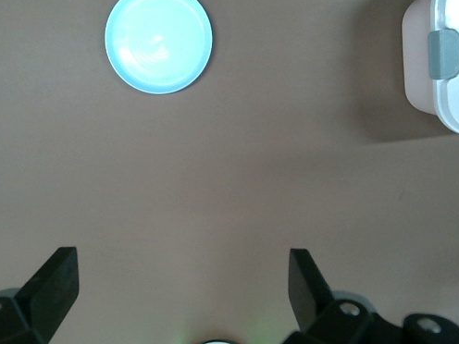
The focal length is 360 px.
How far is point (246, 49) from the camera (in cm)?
63.2
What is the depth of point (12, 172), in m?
0.680
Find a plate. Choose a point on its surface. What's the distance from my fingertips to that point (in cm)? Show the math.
Where the fingertips would meet: at (183, 268), depth ≈ 16.4 cm
Plate: at (158, 36), depth ≈ 62.7 cm
Ahead = object depth - fingertip depth = 62.7 - 16.4 = 46.3 cm
Right of the fingertips ≈ -7.2 cm
Down from the fingertips ≈ -23.2 cm
Total distance = sqrt(ahead^2 + right^2 + down^2) = sqrt(46.3^2 + (-7.2)^2 + (-23.2)^2) = 52.3 cm
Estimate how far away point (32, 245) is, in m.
0.703
